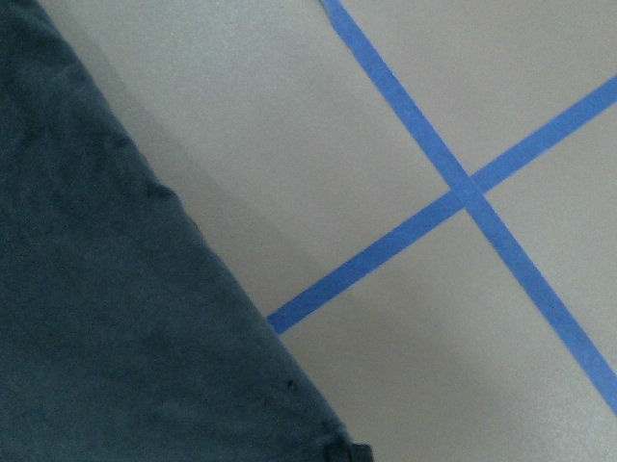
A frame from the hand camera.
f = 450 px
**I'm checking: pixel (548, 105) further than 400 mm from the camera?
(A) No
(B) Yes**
(A) No

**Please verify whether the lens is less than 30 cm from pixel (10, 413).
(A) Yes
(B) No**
(A) Yes

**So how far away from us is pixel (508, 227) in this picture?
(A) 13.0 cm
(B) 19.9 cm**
(B) 19.9 cm

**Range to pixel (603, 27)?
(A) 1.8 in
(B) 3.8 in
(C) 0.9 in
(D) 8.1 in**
(D) 8.1 in

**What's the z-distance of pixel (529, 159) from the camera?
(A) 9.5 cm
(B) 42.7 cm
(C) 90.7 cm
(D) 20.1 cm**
(D) 20.1 cm

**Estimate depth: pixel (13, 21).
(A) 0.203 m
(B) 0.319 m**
(A) 0.203 m

